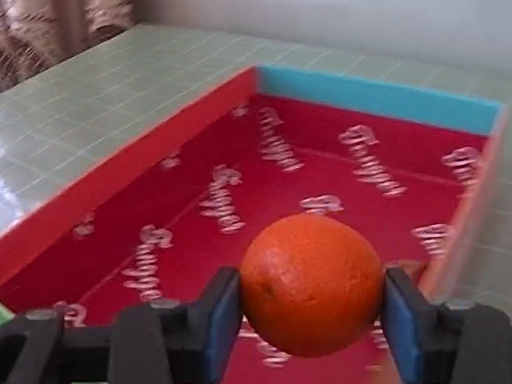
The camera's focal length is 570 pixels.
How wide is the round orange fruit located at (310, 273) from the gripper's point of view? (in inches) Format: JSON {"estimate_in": 1.2}
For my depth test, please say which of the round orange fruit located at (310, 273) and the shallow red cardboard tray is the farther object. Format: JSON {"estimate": "shallow red cardboard tray"}
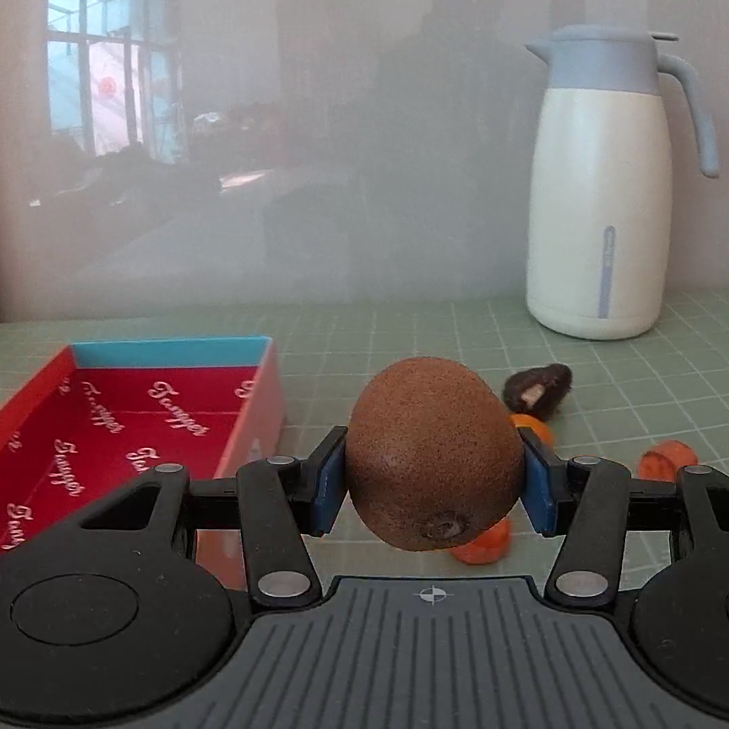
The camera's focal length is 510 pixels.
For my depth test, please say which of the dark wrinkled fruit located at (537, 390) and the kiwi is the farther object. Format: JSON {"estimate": "dark wrinkled fruit"}
